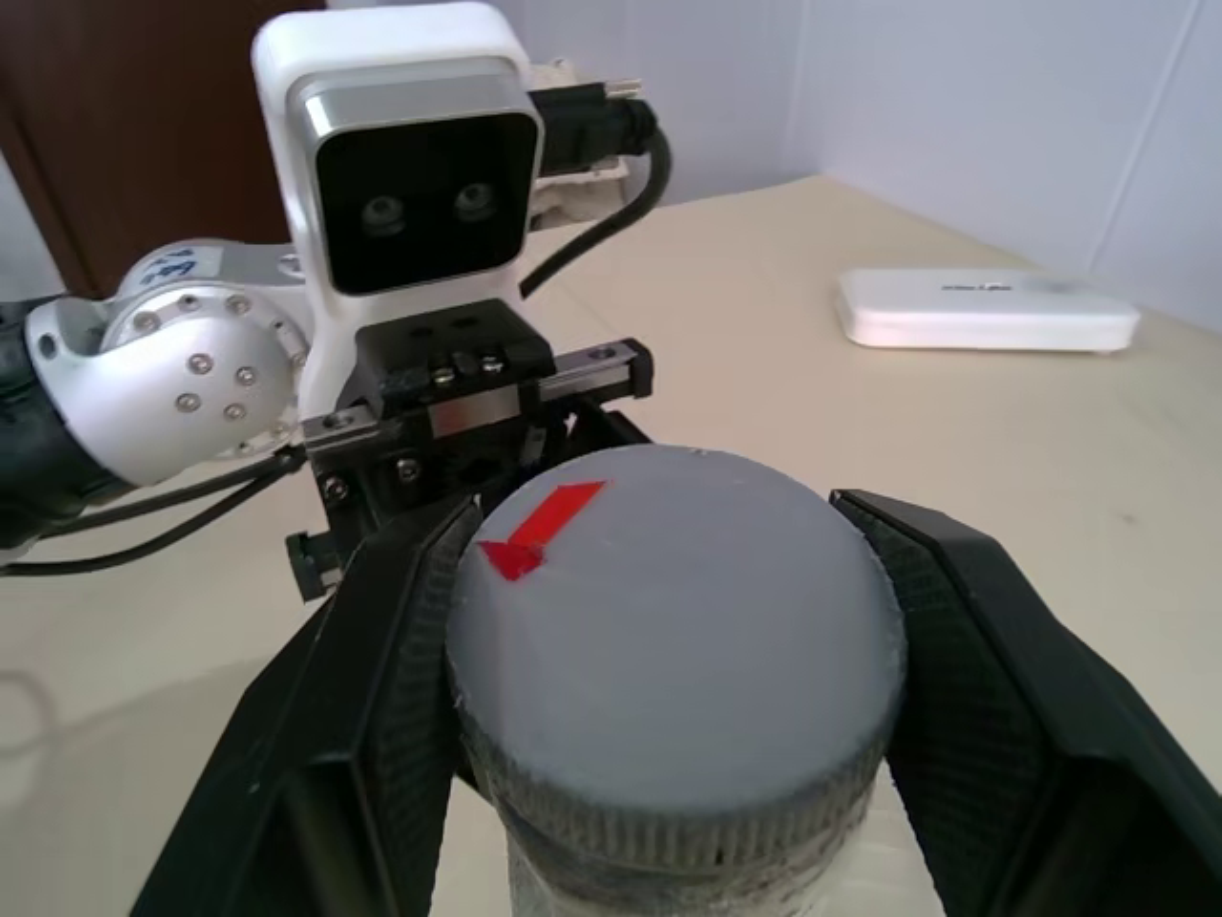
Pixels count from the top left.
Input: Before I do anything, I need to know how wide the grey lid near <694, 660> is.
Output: 45mm
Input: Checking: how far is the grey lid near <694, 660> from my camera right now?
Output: 72mm
